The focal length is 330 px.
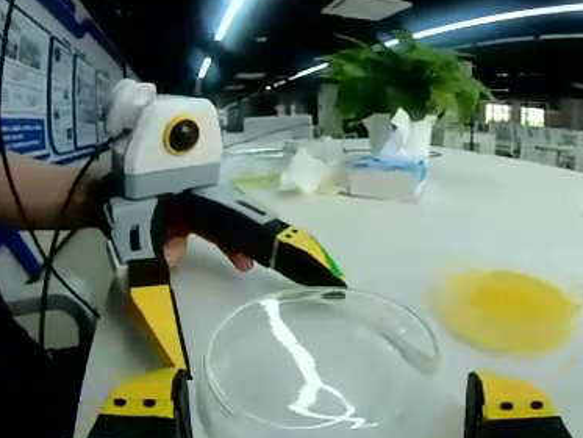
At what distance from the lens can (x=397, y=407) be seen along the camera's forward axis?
0.384 ft

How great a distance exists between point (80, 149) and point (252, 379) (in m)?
3.98

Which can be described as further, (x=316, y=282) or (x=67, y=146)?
(x=67, y=146)

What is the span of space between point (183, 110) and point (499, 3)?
468.5cm

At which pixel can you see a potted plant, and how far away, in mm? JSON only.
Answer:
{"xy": [402, 80], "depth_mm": 575}

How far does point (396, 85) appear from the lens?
58.1 cm

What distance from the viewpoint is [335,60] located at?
2.004 ft

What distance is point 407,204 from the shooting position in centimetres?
42.4

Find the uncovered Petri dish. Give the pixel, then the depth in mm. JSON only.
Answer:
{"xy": [508, 307], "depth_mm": 169}

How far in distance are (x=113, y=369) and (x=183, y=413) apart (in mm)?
89

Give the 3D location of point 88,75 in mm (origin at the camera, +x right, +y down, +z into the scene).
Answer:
(-2616, -1746, 3313)

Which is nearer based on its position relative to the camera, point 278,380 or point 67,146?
point 278,380

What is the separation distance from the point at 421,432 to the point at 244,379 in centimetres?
8.0

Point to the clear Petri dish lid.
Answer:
[321, 359]

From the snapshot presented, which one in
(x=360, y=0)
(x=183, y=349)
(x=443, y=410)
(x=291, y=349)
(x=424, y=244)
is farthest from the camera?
(x=360, y=0)

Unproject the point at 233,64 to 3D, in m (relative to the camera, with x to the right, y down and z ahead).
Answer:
(-1.128, -2.799, 5.569)

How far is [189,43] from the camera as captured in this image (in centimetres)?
516.6

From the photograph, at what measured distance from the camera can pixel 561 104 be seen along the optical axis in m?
3.39

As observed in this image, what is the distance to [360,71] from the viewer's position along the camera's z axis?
56.1 centimetres

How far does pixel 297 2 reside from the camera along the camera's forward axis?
3900mm

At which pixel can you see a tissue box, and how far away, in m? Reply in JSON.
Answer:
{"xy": [386, 177], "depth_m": 0.440}
